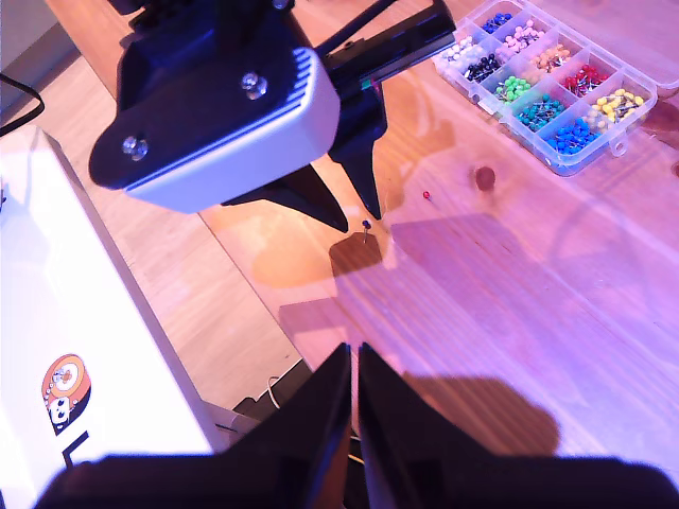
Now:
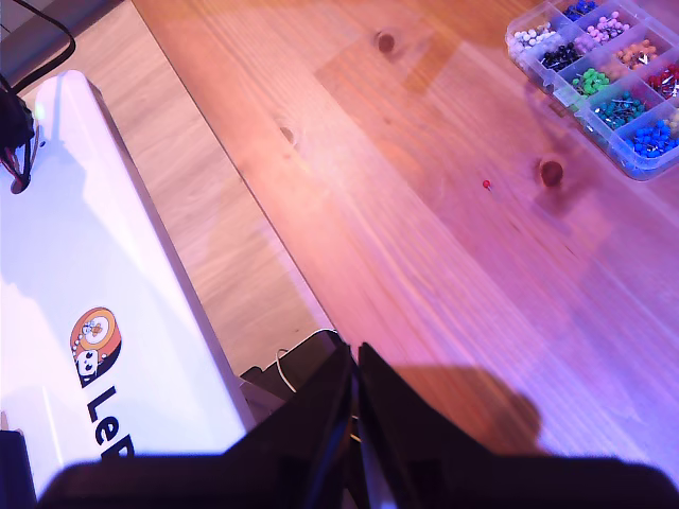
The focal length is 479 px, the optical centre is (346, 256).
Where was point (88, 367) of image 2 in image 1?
[60, 414]
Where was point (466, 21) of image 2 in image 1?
hidden
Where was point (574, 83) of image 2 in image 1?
[498, 91]
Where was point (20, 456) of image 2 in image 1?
out of view
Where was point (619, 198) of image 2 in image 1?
[548, 195]
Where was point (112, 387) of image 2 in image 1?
[85, 432]
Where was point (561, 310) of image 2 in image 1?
[505, 306]
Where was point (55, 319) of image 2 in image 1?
[26, 370]
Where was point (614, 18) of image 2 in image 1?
[530, 27]
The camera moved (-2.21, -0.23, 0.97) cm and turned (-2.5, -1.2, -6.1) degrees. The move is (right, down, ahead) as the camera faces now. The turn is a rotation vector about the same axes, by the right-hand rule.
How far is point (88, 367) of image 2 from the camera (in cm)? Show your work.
Same point in image 1: (60, 414)
Lens distortion: small
With the camera's turn undone = (60, 414) rotated by (2.5, 1.2, 6.1) degrees = (63, 360)
Parallax in x = 63 - 88 = -25 px
Pixels from centre = 63 - 346 = -283 px
Depth = (focal length × move right - pixels from centre × move ahead) / parallax = (479 × (-2.21) - (-283) × 0.97) / (-25) = (-1058.59 - (-274.51)) / (-25) = -784.08 / (-25) = 31.4 cm
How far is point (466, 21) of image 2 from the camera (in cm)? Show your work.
Same point in image 1: hidden, so can't triangulate
Estimated depth ≈ 33.4 cm
